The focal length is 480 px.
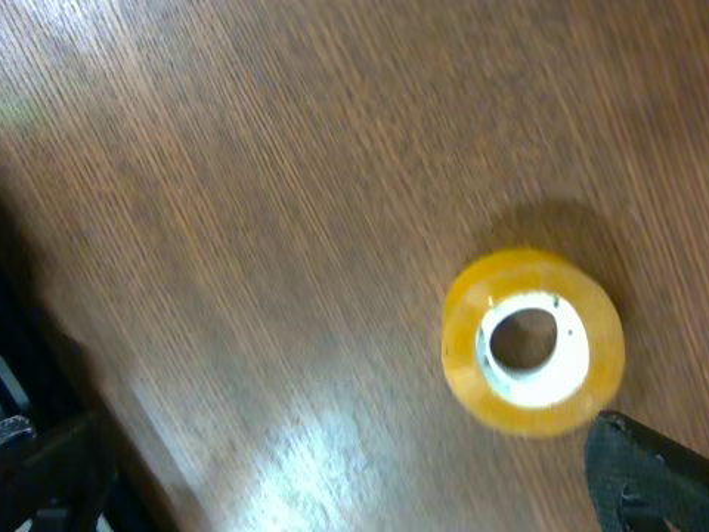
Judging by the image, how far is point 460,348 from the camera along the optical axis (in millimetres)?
148

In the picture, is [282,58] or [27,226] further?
[27,226]

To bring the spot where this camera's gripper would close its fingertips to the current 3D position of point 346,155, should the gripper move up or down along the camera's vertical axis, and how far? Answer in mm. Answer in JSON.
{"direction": "up", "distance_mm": 70}

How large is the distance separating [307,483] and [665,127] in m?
0.175

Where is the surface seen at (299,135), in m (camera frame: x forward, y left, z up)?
(0.158, 0.018, 0.043)

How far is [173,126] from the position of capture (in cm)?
16.4

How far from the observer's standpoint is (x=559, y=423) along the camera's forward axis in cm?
14.8

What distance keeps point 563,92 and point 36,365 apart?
0.213m

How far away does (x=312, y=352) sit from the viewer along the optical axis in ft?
0.576

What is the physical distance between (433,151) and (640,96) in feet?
0.203

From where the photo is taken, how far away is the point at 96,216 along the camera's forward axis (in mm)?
176

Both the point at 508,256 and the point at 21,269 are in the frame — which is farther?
the point at 21,269

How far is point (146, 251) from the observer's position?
17.7cm

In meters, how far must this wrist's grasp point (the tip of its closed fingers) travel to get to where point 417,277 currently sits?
0.078

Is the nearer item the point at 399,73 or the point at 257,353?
the point at 399,73

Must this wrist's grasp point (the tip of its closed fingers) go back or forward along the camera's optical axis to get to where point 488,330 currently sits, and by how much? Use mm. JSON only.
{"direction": "forward", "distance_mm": 52}

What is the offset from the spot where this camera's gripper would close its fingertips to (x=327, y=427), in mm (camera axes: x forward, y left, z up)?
(87, 9, -27)

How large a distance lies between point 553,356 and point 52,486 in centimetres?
13.8

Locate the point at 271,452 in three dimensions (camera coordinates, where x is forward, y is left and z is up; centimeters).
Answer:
(18.8, 3.3, -7.4)

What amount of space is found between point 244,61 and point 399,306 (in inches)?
3.79

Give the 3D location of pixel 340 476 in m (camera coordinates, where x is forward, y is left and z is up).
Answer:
(0.186, 0.006, -0.082)

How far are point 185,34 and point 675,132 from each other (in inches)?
6.13

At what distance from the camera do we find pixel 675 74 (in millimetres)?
137

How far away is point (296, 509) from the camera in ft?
0.632

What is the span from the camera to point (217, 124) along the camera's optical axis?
0.162m
